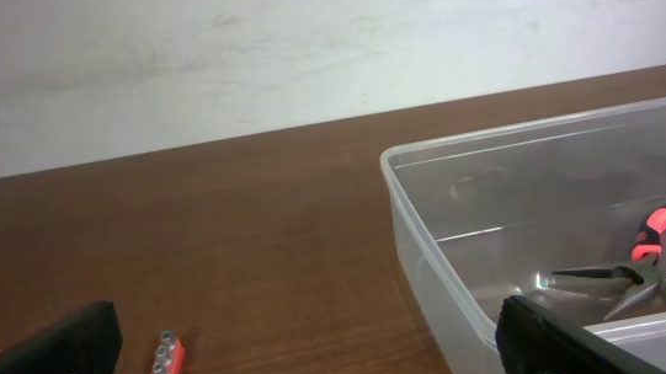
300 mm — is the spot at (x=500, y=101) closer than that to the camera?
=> Nope.
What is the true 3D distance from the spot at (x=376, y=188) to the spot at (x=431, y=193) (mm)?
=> 122 mm.
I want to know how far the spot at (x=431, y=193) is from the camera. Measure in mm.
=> 334 mm.
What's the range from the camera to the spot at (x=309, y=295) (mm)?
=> 328 mm.
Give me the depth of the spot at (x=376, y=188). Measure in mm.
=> 452 mm.
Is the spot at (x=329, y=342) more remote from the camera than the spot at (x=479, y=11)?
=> Nope.
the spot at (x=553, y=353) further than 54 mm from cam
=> Yep.
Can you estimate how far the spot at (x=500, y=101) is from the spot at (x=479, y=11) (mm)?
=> 136 mm.
